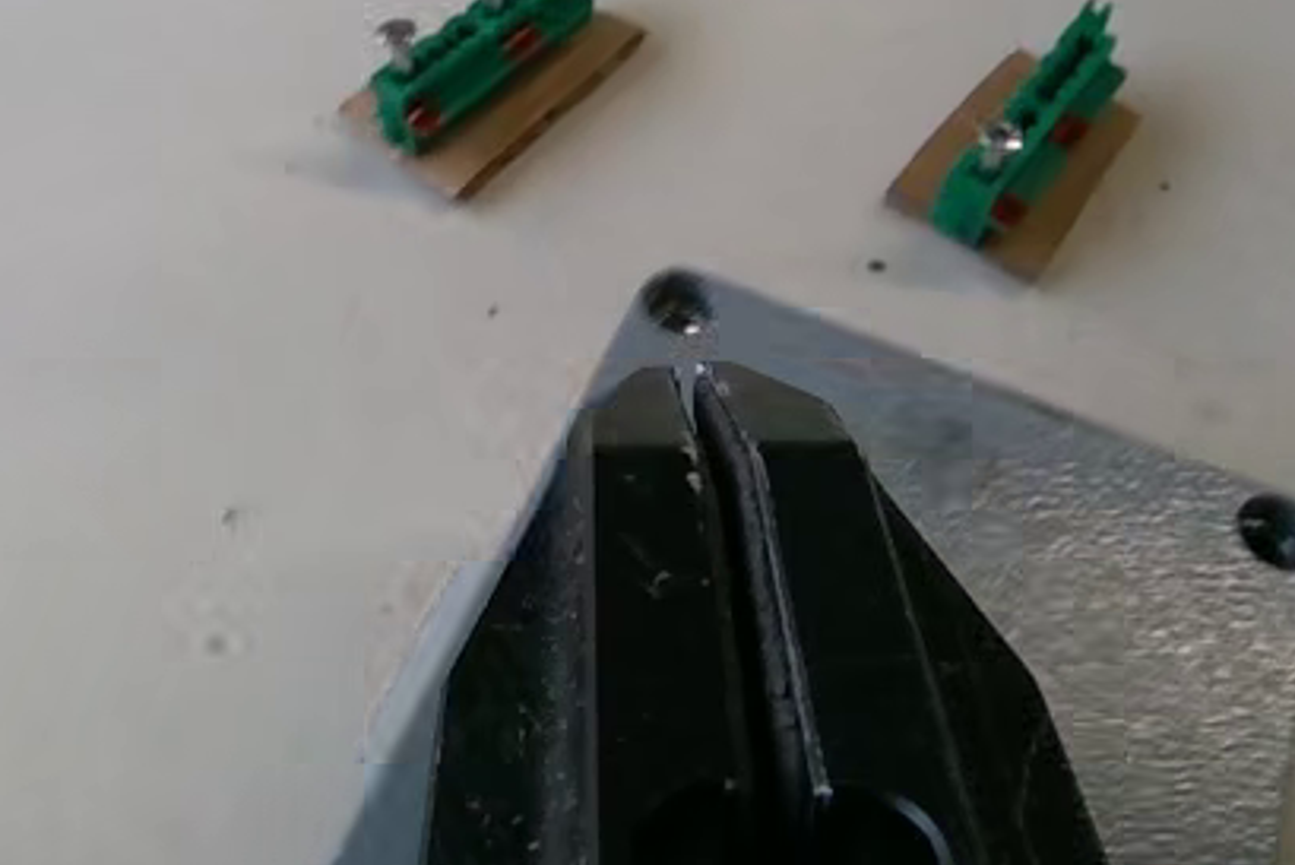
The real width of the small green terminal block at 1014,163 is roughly 1.3 cm.
